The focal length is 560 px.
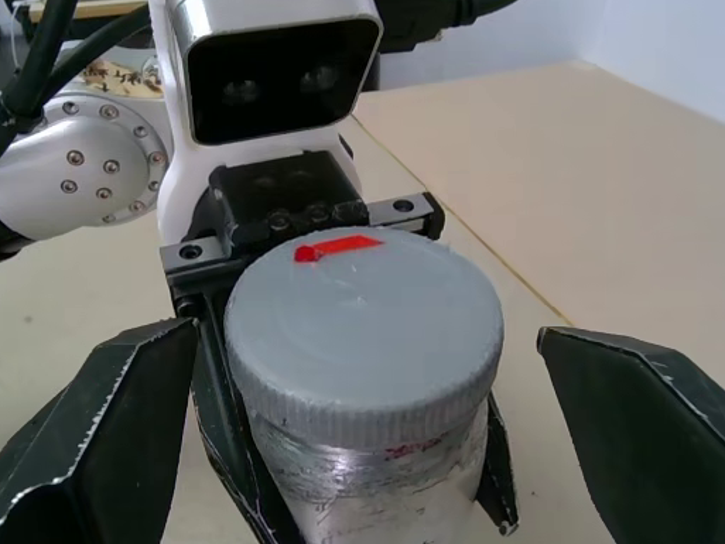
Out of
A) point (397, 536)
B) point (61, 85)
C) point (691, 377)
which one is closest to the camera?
point (691, 377)

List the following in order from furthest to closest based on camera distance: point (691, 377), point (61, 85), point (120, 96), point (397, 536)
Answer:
1. point (120, 96)
2. point (61, 85)
3. point (397, 536)
4. point (691, 377)

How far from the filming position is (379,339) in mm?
91

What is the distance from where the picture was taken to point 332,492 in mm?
91

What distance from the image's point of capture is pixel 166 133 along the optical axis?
204 millimetres

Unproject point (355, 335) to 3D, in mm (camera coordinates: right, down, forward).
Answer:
(-1, 10, 91)

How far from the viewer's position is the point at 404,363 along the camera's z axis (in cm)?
8.7

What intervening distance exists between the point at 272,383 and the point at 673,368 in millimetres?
56

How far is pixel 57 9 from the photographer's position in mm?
119

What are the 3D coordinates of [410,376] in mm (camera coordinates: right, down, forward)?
(7, 16, 85)

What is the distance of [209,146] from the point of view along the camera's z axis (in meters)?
0.137

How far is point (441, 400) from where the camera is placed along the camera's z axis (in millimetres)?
85

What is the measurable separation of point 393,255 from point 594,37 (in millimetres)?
778

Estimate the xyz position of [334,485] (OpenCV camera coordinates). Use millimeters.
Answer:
(-5, 35, 90)

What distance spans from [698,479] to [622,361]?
0.061 feet

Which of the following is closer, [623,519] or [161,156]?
[623,519]

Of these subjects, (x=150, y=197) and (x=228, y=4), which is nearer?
(x=228, y=4)

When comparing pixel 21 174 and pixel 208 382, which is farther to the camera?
pixel 21 174

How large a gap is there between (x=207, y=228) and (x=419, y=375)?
93mm

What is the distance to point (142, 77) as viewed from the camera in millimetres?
198

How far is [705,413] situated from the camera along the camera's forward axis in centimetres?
6.7
